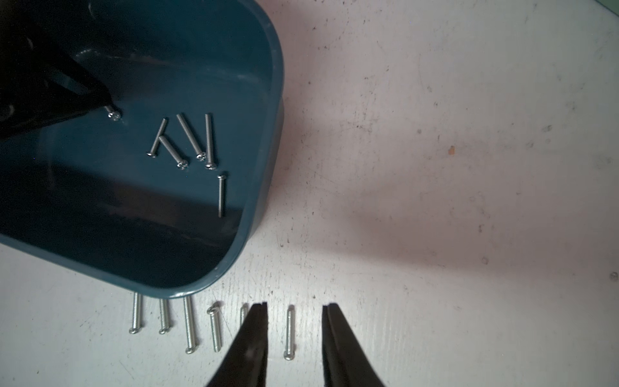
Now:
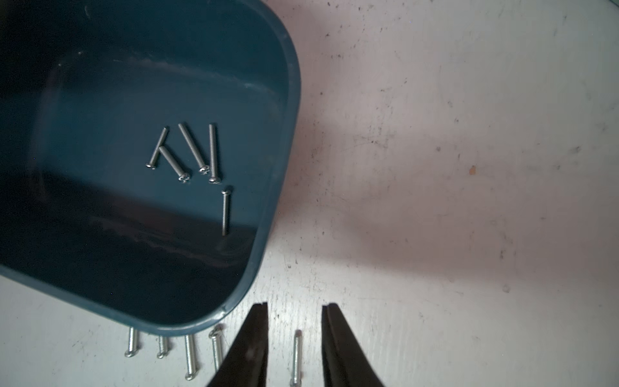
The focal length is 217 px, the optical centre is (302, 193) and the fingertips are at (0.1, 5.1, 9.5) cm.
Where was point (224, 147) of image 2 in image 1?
[219, 135]
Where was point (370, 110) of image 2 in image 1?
[355, 97]
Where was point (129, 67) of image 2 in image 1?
[130, 63]
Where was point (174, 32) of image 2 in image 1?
[172, 28]
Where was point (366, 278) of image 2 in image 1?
[353, 254]
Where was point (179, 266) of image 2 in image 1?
[178, 246]
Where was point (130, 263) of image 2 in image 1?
[133, 242]
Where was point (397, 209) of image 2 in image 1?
[382, 188]
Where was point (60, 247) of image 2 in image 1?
[70, 228]
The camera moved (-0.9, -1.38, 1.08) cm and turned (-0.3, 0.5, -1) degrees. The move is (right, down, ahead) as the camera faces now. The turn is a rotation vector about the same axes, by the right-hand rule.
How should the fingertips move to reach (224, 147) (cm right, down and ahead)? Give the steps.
Same point in image 1: (219, 135)
Lens distortion: small, but non-square pixels can throw off triangulation
Depth by eye ≈ 17.2 cm
Right of the camera ≈ -6.1 cm
Down from the camera ≈ -3.4 cm
Offset = (right, down, depth) - fingertips = (-6.1, -3.4, 17.2) - (0.1, 5.1, 9.5) = (-6.2, -8.5, 7.7) cm
Between the fingers? no
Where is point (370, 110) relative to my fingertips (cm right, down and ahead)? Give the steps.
Same point in image 1: (355, 97)
Lens distortion: small
With the camera's turn undone = (355, 97) rotated by (0.3, -0.5, 1) degrees = (355, 97)
Shift in x = 355 - 370 = -15 px
Pixels from centre = 355 - 302 = 53 px
Depth = (focal length * move right - pixels from centre * move ahead) / shift = (217 * (-0.9) - 53 * 1.08) / (-15) = (-195.3 - 57.24) / (-15) = -252.54 / (-15) = 16.8 cm
Right of the camera ≈ 5.3 cm
Down from the camera ≈ -6.0 cm
Offset = (right, down, depth) - fingertips = (5.3, -6.0, 16.8) - (0.1, 5.1, 9.5) = (5.2, -11.1, 7.3) cm
Between the fingers? no
